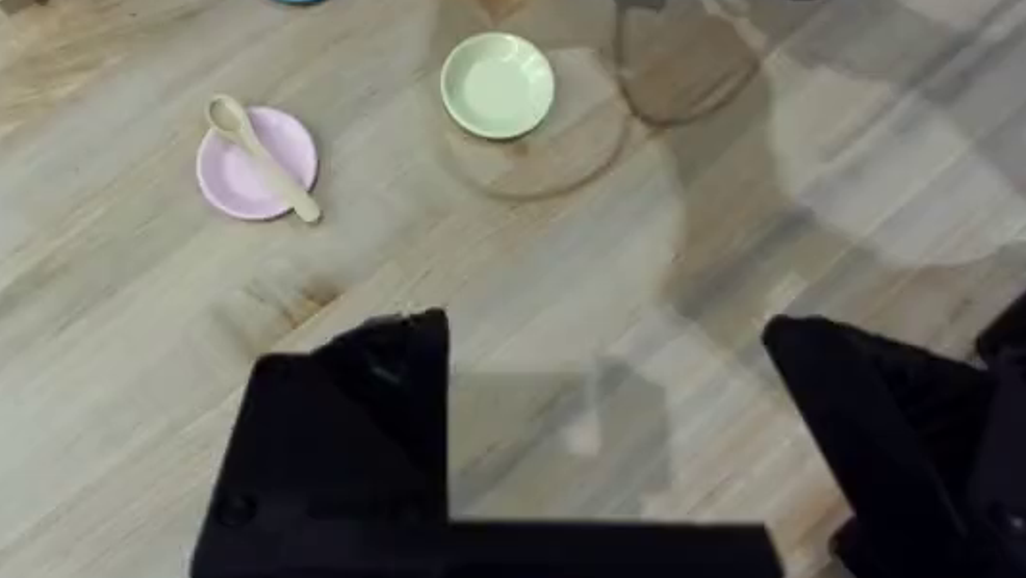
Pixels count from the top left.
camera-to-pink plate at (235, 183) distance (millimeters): 471
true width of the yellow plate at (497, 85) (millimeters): 81
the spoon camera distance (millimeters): 472
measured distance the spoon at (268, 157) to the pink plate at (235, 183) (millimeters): 28
